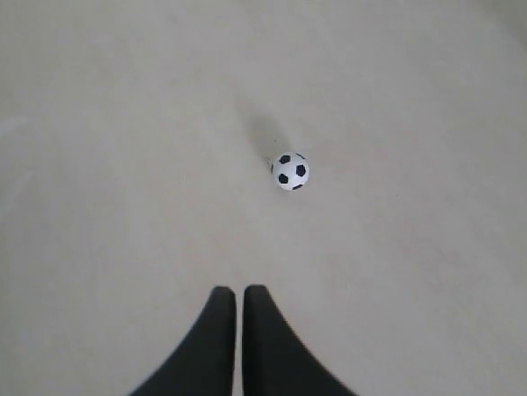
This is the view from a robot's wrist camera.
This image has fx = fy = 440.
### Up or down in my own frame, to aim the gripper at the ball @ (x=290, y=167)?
It's down.

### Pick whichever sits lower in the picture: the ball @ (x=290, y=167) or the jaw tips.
The jaw tips are lower in the picture.

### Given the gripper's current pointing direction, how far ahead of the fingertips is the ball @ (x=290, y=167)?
It's 28 cm.

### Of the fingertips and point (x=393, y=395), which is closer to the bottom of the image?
Point (x=393, y=395) is closer to the bottom edge than the fingertips.

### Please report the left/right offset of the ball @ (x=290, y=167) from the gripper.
My estimate is 5 cm right.

